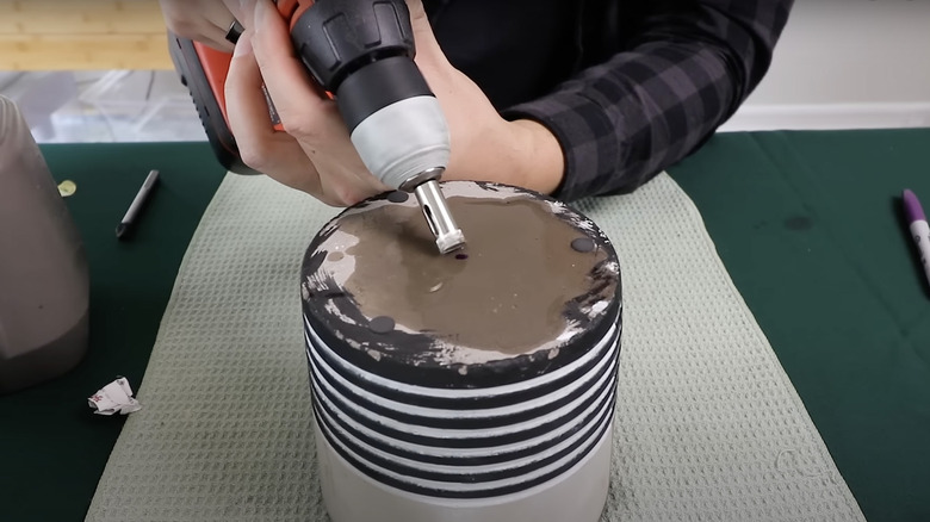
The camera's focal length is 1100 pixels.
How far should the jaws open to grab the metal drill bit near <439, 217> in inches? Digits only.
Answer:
0.6
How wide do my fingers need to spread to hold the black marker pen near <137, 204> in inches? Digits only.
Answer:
0.4
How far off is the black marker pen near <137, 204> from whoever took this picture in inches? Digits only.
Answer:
36.6
